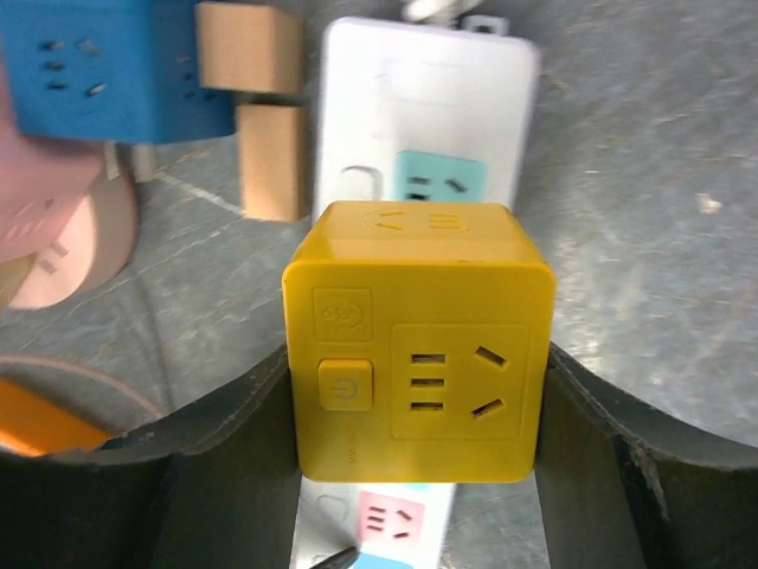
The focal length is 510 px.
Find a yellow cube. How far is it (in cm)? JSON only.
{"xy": [419, 283], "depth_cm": 10.7}
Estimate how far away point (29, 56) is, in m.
0.177
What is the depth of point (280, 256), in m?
0.253
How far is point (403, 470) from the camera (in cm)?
12.4
